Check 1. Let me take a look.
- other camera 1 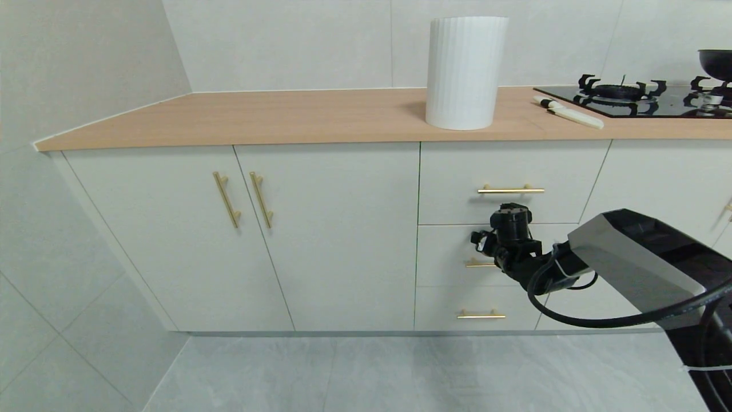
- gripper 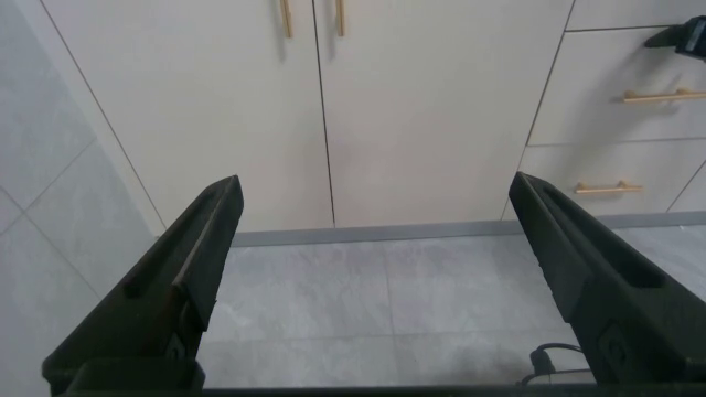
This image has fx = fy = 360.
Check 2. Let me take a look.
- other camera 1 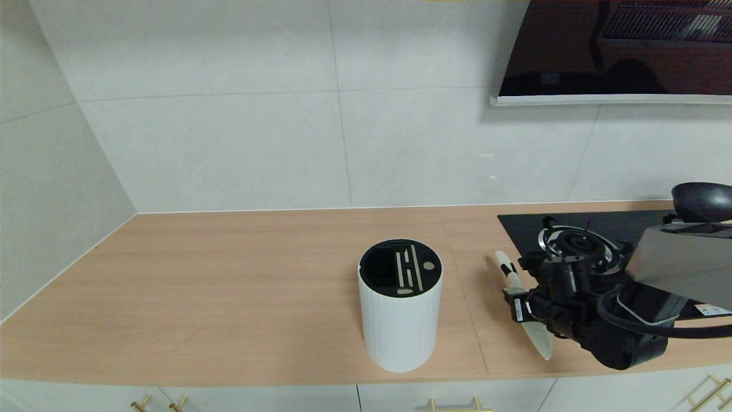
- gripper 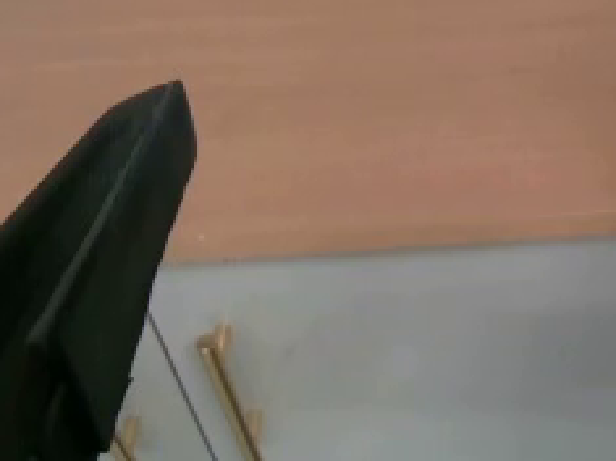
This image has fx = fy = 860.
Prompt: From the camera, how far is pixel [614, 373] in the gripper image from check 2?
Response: 52.6 centimetres

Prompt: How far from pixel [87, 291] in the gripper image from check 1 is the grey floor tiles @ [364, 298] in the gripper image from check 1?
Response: 56.2 centimetres

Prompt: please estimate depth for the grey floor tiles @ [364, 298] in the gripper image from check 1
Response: 86.6 centimetres

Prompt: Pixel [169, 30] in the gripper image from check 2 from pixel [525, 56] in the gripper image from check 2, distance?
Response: 23.2 centimetres

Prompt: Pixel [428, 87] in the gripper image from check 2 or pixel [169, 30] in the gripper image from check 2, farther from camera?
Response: Pixel [169, 30] in the gripper image from check 2

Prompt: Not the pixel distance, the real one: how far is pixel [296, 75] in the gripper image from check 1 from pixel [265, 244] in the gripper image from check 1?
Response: 53.4 centimetres

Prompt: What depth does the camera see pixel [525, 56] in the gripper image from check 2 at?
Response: 49.4 centimetres

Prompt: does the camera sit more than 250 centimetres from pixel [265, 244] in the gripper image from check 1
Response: No

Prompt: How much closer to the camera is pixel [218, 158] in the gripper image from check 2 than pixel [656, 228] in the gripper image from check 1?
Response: 50.9 centimetres

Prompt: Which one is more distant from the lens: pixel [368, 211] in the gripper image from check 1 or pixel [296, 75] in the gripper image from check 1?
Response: Pixel [368, 211] in the gripper image from check 1

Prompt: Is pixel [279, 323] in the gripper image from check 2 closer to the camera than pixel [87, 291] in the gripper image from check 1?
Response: Yes

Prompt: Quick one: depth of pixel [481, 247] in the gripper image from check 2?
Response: 41.3 centimetres

